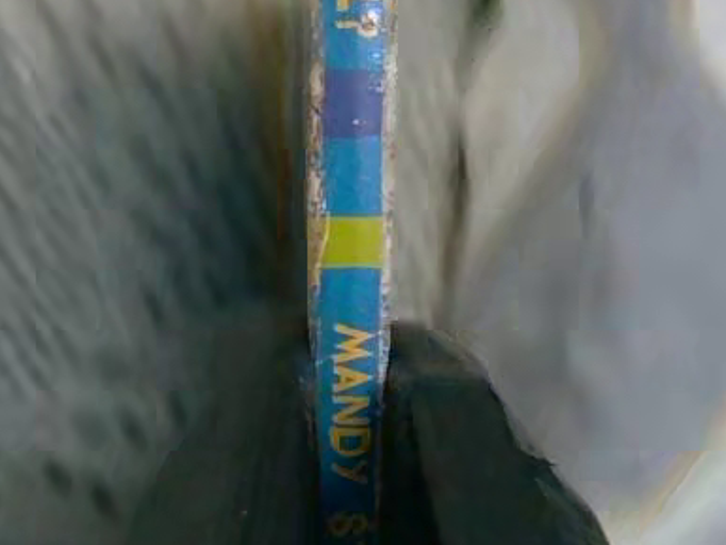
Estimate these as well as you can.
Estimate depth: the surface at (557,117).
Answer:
It's about 12.4 inches away.
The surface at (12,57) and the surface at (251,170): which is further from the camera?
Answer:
Probably the surface at (251,170).
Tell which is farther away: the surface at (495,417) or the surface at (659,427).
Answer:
The surface at (659,427) is the farther one.
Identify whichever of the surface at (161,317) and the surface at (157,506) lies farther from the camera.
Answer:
It would be the surface at (161,317).
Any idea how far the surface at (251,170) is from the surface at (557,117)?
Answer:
That's roughly 6.2 inches.
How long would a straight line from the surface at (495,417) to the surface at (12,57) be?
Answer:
They're about 4.8 inches apart.
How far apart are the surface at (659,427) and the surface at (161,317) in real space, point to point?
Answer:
Looks like 6.5 inches.
